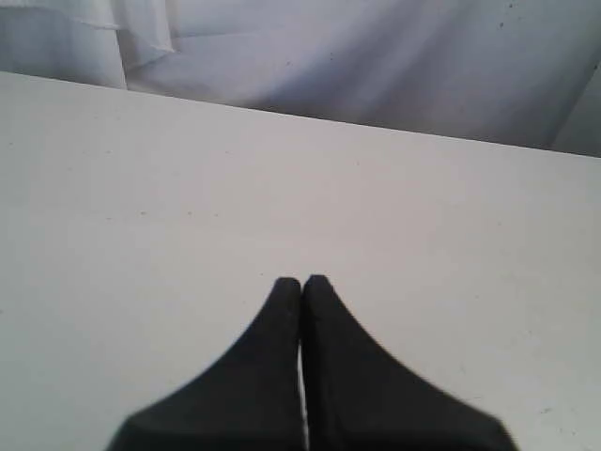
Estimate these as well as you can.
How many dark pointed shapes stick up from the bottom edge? There are two, side by side.
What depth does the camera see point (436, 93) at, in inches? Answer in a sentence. Point (436, 93) sits 33 inches from the camera.
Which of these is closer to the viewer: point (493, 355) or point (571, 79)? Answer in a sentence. Comparing how far point (493, 355) and point (571, 79) are from the camera, the nearer is point (493, 355).
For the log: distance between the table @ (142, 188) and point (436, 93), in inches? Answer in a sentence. Measured point to point, the table @ (142, 188) and point (436, 93) are 23 inches apart.
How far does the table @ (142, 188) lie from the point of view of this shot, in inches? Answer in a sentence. The table @ (142, 188) sits 19 inches from the camera.
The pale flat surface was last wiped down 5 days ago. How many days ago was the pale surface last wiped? 5 days ago.
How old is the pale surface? Can't tell from the photo.
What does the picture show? A mostly bare, pale flat surface with a greyish sheet-like backdrop behind it and the dark tips of a gripper at the bottom.
